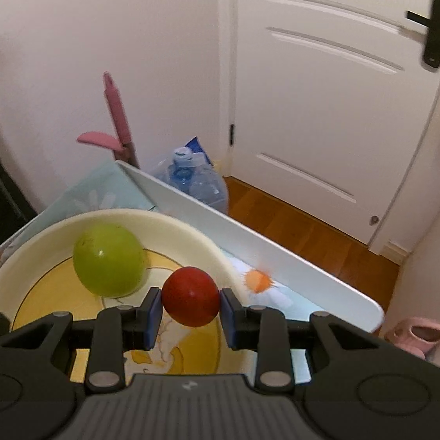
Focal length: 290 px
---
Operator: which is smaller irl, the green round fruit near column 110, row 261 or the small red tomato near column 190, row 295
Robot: the small red tomato
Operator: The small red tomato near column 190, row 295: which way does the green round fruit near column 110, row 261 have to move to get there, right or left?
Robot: right
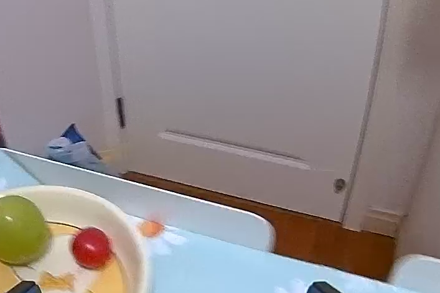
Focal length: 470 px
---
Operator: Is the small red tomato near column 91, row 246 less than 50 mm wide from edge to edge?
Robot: yes
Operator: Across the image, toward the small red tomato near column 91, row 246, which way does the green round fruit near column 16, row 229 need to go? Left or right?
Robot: right
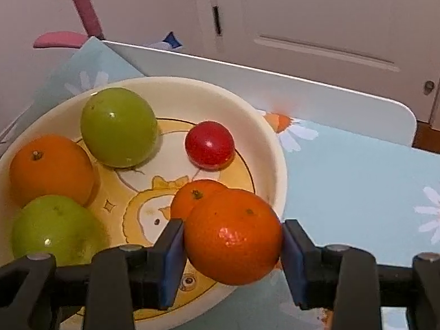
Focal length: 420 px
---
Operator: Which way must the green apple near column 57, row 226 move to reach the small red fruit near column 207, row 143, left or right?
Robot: right
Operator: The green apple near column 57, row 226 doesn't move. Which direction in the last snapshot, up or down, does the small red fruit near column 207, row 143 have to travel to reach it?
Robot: down
